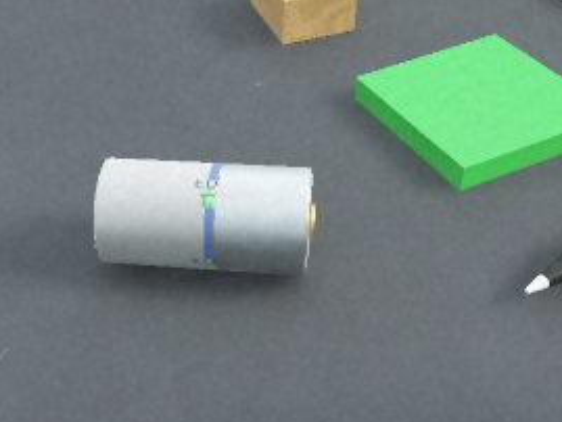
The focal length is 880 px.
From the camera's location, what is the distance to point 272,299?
212mm

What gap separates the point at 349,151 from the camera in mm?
257

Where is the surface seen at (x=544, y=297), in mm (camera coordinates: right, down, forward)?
(60, 20, 215)

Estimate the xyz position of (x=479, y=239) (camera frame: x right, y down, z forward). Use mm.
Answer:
(49, 7, 230)

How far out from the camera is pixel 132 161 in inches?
8.30

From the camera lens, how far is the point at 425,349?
7.93 inches

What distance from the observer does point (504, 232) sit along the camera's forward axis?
0.231 meters

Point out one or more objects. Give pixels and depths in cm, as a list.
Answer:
- tile (483, 109): 26.0 cm
- battery (205, 216): 20.2 cm

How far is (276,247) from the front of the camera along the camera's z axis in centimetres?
20.2

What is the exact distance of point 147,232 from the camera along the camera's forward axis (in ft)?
0.666

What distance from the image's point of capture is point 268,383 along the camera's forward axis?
0.193 meters
